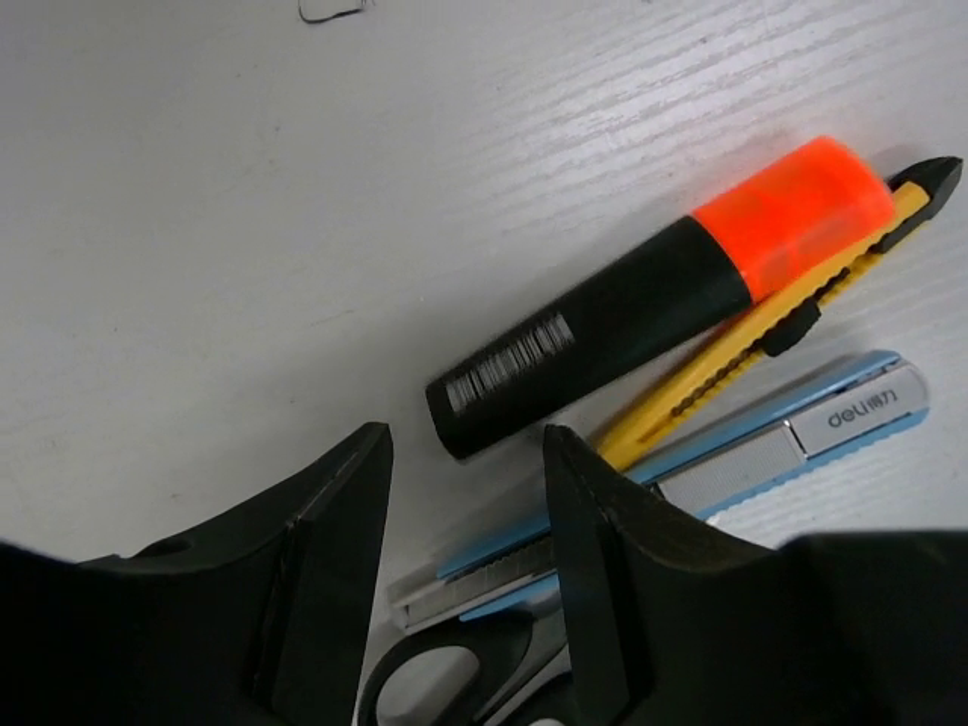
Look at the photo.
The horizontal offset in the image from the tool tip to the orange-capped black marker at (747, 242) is 6.0 centimetres to the right.
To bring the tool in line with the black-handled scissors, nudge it right.
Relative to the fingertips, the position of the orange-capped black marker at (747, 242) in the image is higher.
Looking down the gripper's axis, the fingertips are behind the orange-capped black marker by 1.6 centimetres.
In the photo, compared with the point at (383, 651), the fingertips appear higher.
